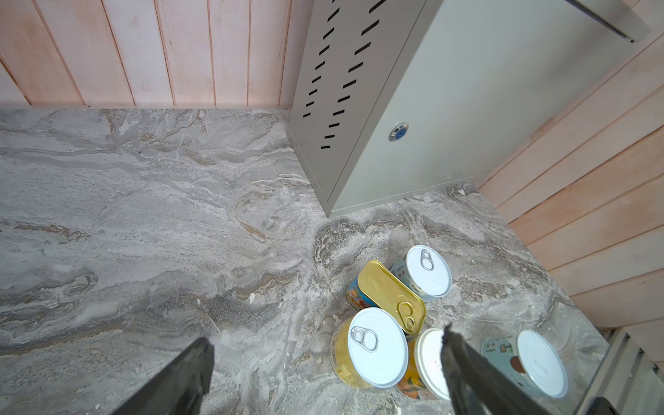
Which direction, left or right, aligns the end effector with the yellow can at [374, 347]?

Right.

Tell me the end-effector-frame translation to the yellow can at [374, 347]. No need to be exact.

Right: 6 centimetres, down: 15 centimetres, forward: 11 centimetres.

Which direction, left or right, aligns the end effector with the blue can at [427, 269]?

Right.

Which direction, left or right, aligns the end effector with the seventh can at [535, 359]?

Right.

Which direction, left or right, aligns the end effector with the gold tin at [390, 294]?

Right.

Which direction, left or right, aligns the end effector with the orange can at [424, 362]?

Right.

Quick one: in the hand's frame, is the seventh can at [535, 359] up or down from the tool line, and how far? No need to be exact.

Down: 22 centimetres.

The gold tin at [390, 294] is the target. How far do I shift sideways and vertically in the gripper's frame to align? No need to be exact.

Right: 9 centimetres, down: 15 centimetres.

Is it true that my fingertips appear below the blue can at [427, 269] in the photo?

Yes.

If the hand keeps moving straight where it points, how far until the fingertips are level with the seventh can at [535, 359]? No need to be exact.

14 centimetres.

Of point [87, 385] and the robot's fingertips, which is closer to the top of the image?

The robot's fingertips.

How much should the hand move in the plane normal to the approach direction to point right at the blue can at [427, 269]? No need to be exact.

Right: 15 centimetres, down: 13 centimetres.

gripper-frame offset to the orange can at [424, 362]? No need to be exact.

Right: 11 centimetres, down: 16 centimetres, forward: 10 centimetres.

